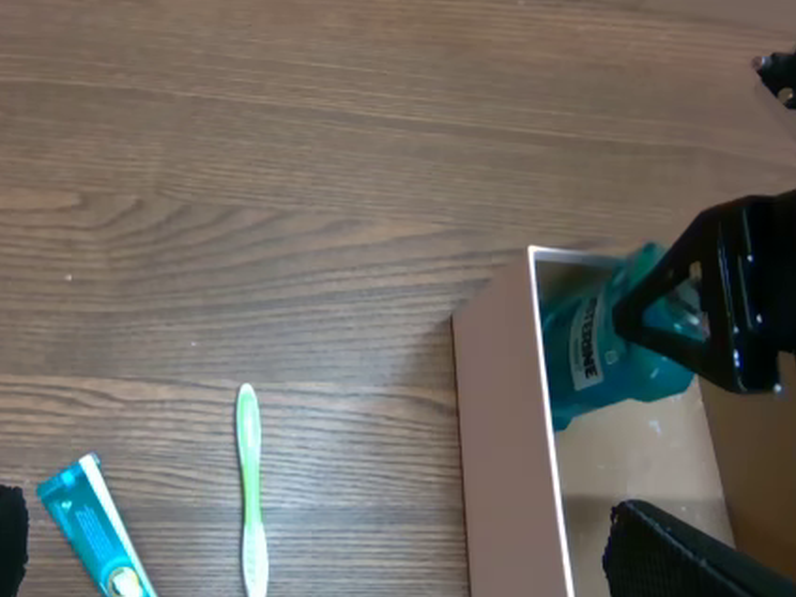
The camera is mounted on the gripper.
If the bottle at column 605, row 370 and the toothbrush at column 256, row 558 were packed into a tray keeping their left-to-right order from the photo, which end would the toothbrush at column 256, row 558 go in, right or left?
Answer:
Left
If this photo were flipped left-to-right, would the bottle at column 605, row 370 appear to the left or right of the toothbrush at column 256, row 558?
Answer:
Left
